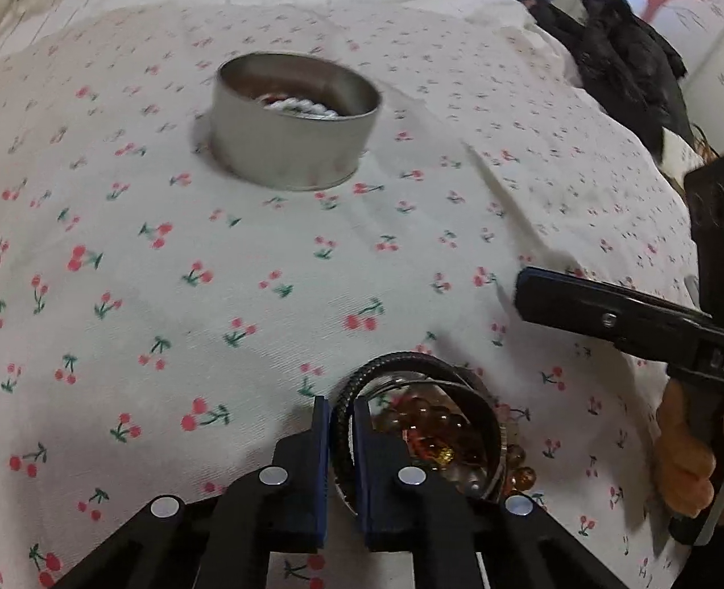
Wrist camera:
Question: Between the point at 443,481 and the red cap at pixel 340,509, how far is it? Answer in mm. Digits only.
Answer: No red cap visible.

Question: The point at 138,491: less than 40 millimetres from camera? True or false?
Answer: False.

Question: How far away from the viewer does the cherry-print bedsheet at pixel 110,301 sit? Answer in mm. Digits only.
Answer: 115

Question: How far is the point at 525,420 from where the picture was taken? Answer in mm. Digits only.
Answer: 154

